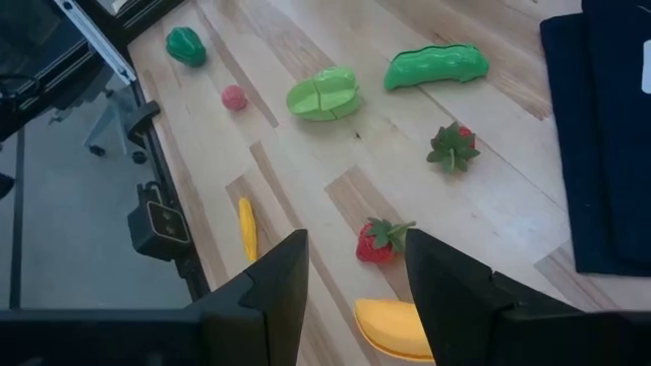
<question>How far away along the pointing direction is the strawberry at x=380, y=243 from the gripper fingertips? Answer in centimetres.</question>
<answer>Approx. 11.2 centimetres.</answer>
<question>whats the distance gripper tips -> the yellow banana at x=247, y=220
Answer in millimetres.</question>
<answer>I estimate 224 millimetres.</answer>
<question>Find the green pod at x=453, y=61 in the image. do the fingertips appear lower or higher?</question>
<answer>The fingertips are lower in the image.</answer>
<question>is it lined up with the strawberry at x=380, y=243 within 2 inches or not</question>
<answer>no</answer>
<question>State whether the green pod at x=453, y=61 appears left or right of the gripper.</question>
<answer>Right, judging by the image.</answer>
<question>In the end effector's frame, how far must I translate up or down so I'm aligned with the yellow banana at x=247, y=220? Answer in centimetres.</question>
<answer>Move the gripper 8.6 centimetres down.</answer>
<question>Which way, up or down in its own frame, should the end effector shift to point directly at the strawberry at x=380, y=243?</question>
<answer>Move the gripper down.</answer>
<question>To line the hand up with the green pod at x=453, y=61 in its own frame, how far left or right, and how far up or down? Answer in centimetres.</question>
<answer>Shift 10.1 centimetres right and 5.5 centimetres up.</answer>
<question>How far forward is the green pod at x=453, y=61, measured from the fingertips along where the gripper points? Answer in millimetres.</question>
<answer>218 millimetres or so.</answer>
